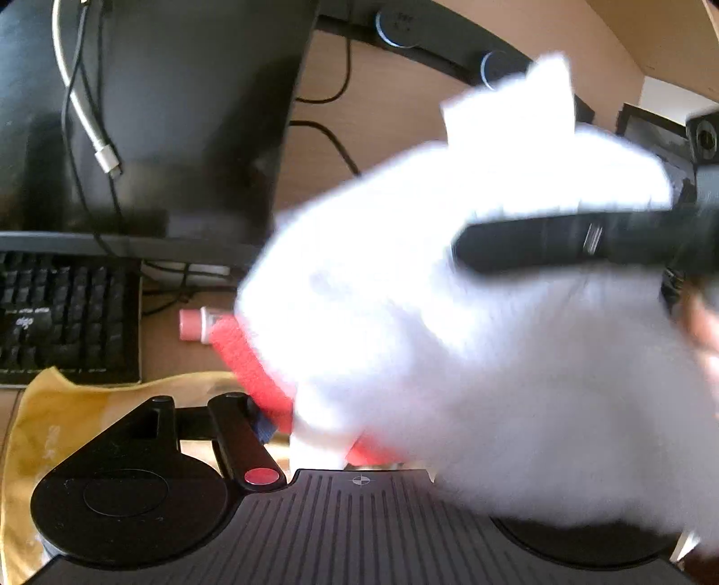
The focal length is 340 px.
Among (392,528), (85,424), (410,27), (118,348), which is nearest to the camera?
(392,528)

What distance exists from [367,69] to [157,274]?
0.32m

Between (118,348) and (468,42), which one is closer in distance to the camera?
(118,348)

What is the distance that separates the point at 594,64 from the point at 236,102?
613 mm

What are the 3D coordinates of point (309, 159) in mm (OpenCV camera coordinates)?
(-57, -157, 362)

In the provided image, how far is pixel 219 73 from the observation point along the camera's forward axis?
0.554ft

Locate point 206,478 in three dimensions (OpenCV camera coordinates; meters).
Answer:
(-0.032, 0.037, 0.057)

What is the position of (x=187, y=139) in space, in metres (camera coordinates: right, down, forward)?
(-0.113, -0.103, 0.184)

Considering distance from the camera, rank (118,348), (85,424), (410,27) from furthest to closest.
(410,27) > (118,348) > (85,424)

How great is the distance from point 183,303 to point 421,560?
32.2cm

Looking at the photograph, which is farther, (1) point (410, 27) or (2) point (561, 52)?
(2) point (561, 52)

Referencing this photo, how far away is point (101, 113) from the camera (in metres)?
0.15

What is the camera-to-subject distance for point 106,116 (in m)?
0.15

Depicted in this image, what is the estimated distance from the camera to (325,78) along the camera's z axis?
31.4 cm

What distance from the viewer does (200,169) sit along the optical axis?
197 mm

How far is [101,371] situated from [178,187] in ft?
0.47

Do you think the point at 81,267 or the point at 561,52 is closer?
the point at 81,267

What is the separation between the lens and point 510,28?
1.042 ft

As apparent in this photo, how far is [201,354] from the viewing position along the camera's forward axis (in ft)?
0.85

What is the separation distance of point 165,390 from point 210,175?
0.16 meters

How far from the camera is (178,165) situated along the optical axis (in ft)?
0.62

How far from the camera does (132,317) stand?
225mm

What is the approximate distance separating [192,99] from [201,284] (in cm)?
19.6
